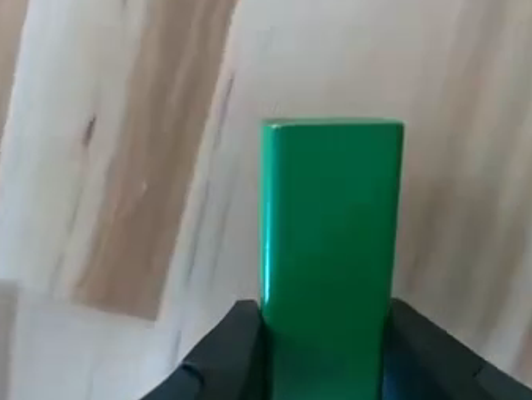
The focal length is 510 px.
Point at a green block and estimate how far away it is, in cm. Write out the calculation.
Pixel: (330, 157)
Edge pixels: (263, 304), (387, 306)
Size in the image = √((387 − 263)² + (306 − 304)²) = 124 px
True size ≈ 2.2 cm
Distance = focal length × true size ÷ size in the image = 510 × 2.2 ÷ 124 = 9.0 cm
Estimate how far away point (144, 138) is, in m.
0.121
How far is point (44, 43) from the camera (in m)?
0.117
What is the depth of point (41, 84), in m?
0.119
